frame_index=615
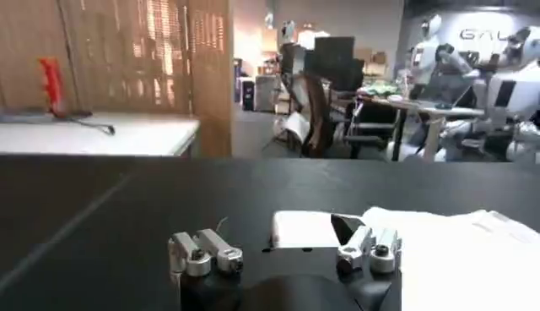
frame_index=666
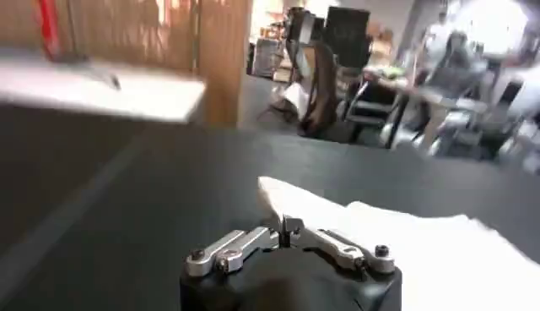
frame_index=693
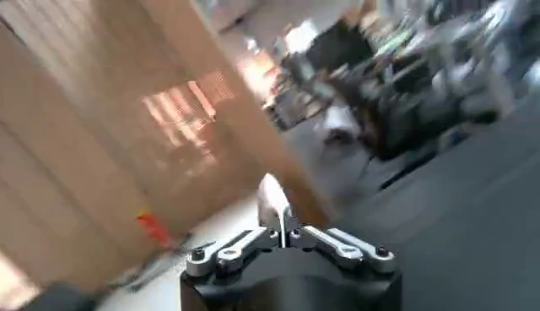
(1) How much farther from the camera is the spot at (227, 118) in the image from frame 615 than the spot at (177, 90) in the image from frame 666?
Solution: 7.7 inches
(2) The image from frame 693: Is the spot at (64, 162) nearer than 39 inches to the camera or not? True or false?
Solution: false
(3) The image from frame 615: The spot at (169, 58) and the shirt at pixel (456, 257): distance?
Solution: 50.8 inches
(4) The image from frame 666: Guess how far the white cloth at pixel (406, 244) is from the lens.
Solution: 12.8 inches
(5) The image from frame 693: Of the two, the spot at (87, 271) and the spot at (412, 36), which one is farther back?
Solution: the spot at (412, 36)
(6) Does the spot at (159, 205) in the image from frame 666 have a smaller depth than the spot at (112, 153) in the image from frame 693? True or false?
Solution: true
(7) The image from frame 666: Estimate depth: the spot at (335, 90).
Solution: 62.1 inches
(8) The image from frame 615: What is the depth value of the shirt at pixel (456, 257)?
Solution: 11.0 inches
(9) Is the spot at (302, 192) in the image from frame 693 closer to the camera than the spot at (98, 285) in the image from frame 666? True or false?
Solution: false
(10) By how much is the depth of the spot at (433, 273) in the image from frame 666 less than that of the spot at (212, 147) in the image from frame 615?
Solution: 34.7 inches
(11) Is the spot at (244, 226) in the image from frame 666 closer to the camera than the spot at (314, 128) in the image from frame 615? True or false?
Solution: true
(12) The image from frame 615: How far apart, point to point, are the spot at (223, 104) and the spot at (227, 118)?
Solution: 2.3 inches
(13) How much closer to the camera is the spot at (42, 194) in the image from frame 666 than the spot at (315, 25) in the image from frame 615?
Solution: 241.4 inches
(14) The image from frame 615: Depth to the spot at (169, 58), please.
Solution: 49.3 inches
